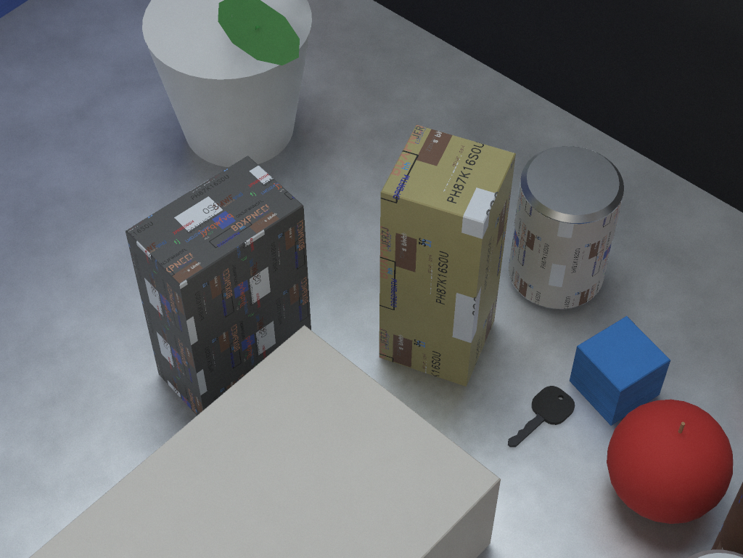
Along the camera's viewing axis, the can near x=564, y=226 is 91.4 centimetres out.
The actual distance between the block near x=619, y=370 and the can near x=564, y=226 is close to 10.7 centimetres.
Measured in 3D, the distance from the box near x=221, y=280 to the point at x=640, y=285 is 35.4 centimetres.
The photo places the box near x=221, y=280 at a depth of 82.9 centimetres.
